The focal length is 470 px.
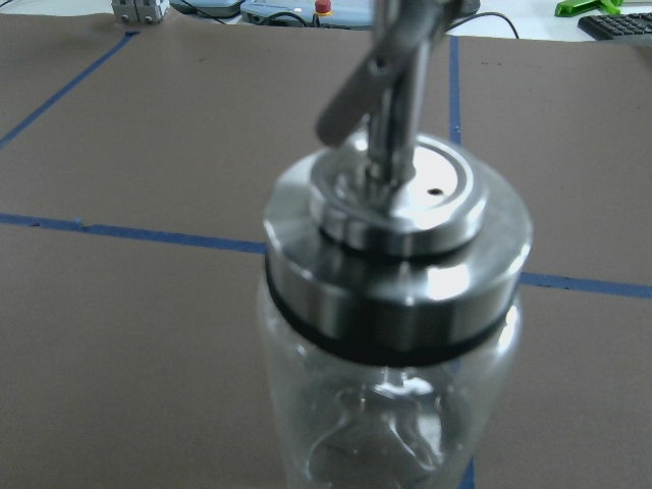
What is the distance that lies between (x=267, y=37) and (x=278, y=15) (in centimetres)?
30.8

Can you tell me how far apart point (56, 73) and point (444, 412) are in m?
0.56

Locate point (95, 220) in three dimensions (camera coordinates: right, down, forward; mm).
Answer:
(-168, -16, 342)

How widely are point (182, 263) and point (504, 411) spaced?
210 mm

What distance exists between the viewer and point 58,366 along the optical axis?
0.835ft

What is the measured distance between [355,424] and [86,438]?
15.5cm

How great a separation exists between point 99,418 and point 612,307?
11.46 inches

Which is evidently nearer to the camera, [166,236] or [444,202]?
[444,202]

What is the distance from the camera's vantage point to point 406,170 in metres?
0.11

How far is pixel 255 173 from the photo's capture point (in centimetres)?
38.2

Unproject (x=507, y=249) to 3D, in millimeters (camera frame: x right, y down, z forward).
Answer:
(51, 2, 132)

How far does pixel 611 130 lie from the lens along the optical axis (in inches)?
16.62

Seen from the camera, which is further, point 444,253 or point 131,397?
point 131,397

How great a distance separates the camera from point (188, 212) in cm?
34.8

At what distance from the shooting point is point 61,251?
319 mm

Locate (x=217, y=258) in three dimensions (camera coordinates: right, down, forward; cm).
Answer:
(-7.3, 1.0, 31.2)

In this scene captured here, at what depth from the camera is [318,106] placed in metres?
0.46

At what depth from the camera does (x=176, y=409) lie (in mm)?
237

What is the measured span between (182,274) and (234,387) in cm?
9.2

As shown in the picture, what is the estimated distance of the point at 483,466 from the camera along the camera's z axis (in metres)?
0.21

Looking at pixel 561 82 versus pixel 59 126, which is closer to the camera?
pixel 59 126

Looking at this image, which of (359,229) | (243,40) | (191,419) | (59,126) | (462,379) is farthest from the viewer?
(243,40)

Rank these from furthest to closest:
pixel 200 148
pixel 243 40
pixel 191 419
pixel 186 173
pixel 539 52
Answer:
pixel 243 40
pixel 539 52
pixel 200 148
pixel 186 173
pixel 191 419
